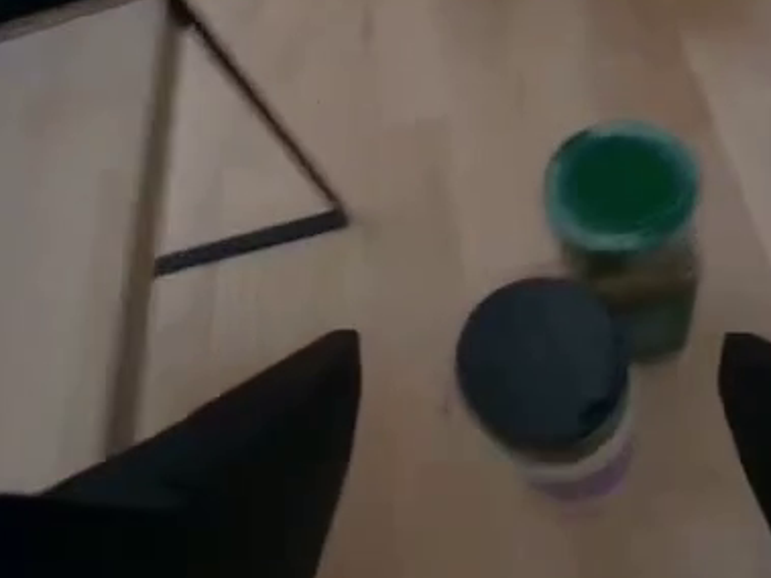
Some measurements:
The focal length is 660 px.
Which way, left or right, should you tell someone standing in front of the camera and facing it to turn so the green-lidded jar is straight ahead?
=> Left
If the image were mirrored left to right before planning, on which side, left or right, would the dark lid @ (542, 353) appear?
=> Left
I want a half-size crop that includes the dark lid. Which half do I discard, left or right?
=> Left
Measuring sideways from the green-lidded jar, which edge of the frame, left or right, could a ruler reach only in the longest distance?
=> Left
